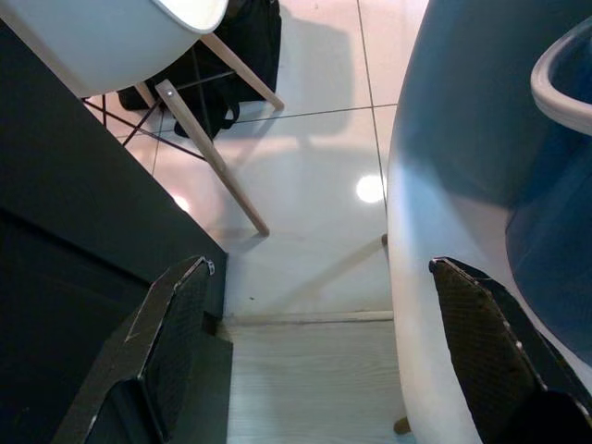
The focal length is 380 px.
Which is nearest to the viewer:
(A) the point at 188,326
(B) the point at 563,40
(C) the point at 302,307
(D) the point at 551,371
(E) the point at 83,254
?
(D) the point at 551,371

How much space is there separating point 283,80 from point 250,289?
61.7 centimetres

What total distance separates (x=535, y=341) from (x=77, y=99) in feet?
1.410

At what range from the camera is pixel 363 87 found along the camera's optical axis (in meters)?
1.048

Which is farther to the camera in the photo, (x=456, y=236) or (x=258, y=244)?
(x=258, y=244)

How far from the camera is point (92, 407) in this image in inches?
2.44

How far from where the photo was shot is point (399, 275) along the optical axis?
41.7cm

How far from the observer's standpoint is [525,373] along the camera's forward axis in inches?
2.72

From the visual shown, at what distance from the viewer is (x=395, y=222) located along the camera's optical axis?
446mm

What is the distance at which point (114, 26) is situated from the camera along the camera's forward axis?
41.4 centimetres

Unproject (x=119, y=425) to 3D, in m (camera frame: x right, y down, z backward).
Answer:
(-0.032, 0.037, -0.067)

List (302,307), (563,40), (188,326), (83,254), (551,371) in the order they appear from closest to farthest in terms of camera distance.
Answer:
(551,371)
(188,326)
(563,40)
(83,254)
(302,307)

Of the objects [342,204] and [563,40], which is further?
[342,204]

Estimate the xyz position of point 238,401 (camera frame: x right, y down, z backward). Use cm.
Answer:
(-12.4, 37.3, -77.0)

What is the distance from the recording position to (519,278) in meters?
0.374

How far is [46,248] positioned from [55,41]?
0.228 metres

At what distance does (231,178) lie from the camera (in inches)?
30.73

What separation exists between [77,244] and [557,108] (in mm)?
387

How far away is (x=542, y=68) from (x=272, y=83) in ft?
2.933

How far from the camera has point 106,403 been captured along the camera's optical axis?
63mm

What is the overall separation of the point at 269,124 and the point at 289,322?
1.743ft

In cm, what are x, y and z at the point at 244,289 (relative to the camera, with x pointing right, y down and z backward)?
(-12.4, 16.0, -86.4)

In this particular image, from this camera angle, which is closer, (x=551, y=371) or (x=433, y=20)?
(x=551, y=371)
